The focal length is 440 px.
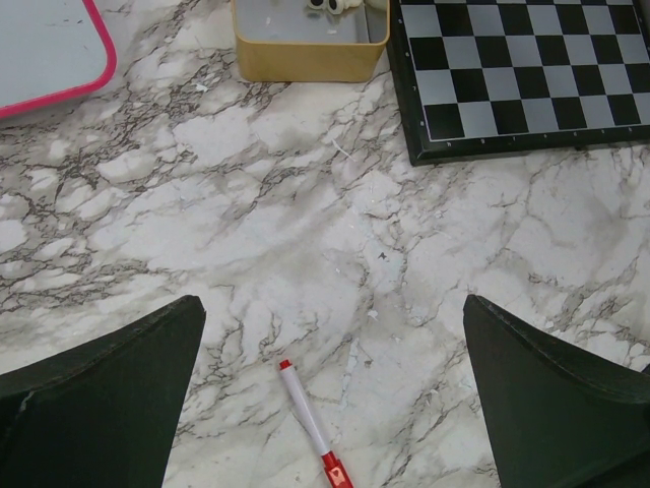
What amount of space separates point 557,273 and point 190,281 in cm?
30.6

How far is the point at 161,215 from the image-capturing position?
1.082 ft

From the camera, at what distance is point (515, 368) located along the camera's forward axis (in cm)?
10.0

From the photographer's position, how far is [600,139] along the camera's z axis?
389 millimetres

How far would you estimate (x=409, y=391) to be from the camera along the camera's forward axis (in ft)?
1.09

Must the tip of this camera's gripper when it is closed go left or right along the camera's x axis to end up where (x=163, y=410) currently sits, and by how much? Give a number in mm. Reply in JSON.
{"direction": "left", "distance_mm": 45}

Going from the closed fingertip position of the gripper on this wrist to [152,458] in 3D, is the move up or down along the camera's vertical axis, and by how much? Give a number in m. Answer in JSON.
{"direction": "down", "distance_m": 0.034}

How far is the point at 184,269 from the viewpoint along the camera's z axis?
1.066 ft

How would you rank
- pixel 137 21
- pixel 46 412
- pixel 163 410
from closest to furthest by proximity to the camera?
pixel 46 412, pixel 163 410, pixel 137 21

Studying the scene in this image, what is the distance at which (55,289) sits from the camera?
12.18 inches

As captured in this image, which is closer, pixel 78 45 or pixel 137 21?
pixel 78 45

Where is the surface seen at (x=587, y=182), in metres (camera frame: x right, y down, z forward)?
(0.247, -0.058, 0.396)

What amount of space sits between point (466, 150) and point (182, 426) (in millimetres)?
303

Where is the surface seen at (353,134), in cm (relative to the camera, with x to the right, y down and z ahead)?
(2.5, -9.1, 36.7)

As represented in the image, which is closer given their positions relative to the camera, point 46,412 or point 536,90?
point 46,412

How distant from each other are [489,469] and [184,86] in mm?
382

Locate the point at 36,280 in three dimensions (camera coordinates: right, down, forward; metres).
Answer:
(-0.195, 0.025, 0.309)

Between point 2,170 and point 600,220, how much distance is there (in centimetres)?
48.7

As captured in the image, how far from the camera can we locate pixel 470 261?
362 mm

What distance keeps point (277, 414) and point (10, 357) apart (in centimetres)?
17.9

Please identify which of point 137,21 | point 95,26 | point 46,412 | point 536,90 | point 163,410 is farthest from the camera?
point 536,90

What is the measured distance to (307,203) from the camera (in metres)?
0.35

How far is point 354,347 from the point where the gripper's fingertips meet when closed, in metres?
0.19

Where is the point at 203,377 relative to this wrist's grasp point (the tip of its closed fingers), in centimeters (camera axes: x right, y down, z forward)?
(-8.7, 7.3, 16.4)

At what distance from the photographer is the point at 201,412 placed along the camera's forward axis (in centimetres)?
30.8

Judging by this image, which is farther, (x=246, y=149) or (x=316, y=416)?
(x=246, y=149)
